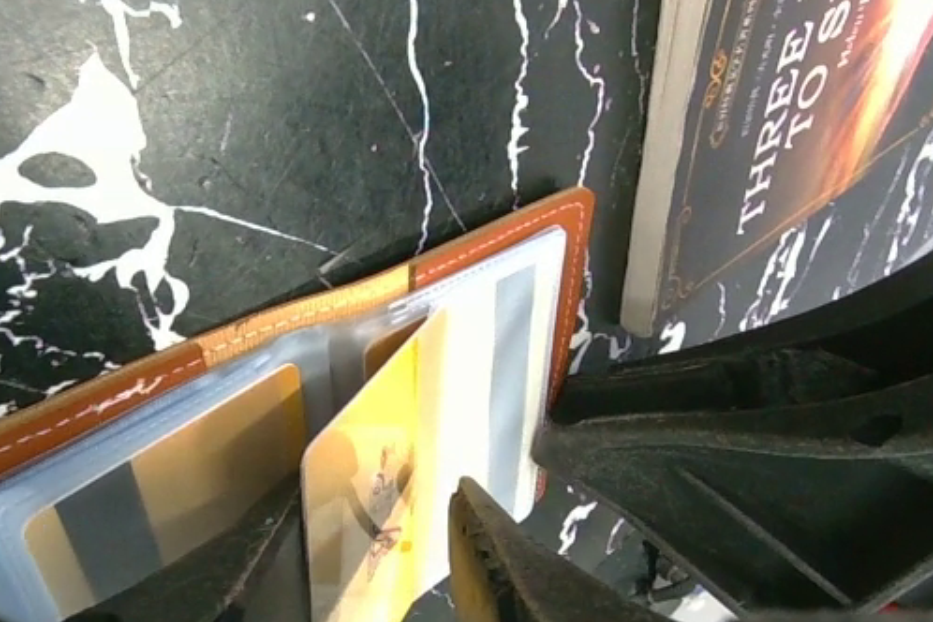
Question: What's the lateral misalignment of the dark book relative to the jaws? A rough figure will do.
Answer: Right by 13 cm.

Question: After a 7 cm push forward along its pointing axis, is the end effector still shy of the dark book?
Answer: Yep.

